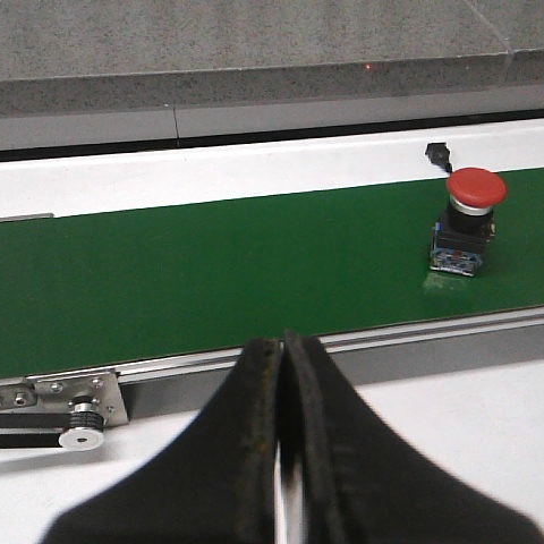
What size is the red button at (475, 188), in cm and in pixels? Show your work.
Real size: about 3.7 cm
Endpoints: (448, 188), (506, 188)
Size in pixels = 506 - 448 = 58 px
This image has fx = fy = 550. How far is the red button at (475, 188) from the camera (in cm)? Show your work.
Depth = focal length * real size / size in pixels = 550 * 3.7 / 58 = 35.1 cm
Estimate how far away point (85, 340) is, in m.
0.365
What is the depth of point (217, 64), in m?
0.575
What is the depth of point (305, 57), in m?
0.591
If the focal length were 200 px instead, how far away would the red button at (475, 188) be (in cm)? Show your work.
Depth = focal length * real size / size in pixels = 200 * 3.7 / 58 = 12.8 cm
